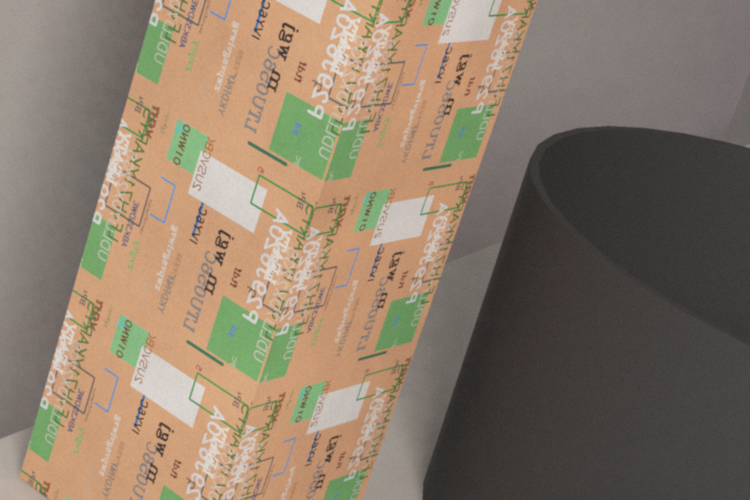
Give me the range from the camera to the surface at 270,205. Report lengths in millimeters. About 562 mm
Find the depth of the surface at 411,302. Report lengths in millimeters. About 617 mm
What distance separates the surface at 575,358 from the camera in millimeters? About 613 mm
